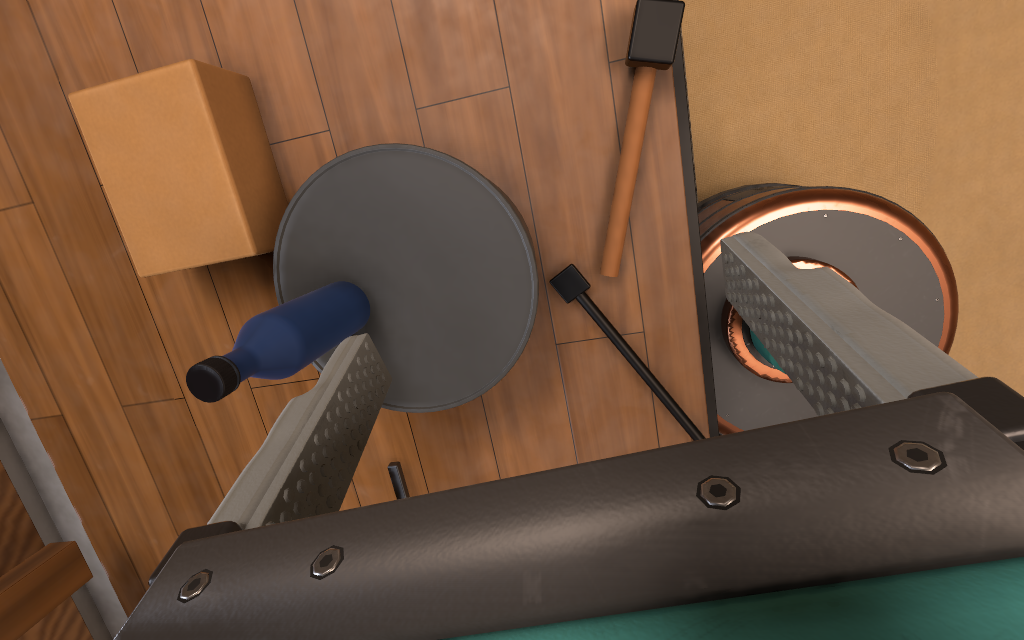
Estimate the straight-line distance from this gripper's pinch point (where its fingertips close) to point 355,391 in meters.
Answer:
0.060

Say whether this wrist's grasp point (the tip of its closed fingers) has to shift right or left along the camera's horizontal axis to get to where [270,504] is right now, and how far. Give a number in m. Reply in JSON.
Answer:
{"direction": "left", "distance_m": 0.058}

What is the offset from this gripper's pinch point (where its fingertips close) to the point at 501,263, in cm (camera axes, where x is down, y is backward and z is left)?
(-5.9, -36.3, 2.0)

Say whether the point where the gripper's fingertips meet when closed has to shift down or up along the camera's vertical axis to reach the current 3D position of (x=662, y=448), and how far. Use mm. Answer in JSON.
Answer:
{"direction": "down", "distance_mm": 18}

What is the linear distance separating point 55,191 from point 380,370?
848 millimetres

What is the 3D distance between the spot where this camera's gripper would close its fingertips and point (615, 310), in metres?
0.508

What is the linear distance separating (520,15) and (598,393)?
0.486 metres

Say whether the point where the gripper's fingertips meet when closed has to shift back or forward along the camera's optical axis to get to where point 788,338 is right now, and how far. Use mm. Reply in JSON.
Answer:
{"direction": "back", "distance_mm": 49}

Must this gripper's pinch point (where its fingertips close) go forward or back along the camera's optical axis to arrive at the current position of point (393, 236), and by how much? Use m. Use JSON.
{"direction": "forward", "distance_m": 0.369}

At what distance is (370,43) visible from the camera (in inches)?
23.25

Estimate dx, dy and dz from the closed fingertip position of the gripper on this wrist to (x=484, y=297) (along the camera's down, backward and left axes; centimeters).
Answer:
(-2.3, -37.5, 3.9)

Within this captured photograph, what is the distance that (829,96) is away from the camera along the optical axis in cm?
126.3

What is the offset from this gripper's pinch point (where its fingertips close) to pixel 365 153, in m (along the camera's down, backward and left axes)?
(-0.171, -0.348, 0.161)

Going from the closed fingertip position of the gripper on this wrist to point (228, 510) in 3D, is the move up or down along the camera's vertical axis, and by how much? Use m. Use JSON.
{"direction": "down", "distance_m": 0.041}

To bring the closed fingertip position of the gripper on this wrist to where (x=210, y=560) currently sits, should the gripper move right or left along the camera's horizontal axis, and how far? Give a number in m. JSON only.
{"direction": "left", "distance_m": 0.053}

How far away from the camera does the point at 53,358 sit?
2.569 feet

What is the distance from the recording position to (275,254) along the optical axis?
54.3 cm

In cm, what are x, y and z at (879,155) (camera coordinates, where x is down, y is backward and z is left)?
(-43.8, -128.5, -97.9)

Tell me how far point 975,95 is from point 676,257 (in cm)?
124.0

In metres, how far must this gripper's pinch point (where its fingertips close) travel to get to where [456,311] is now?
0.391
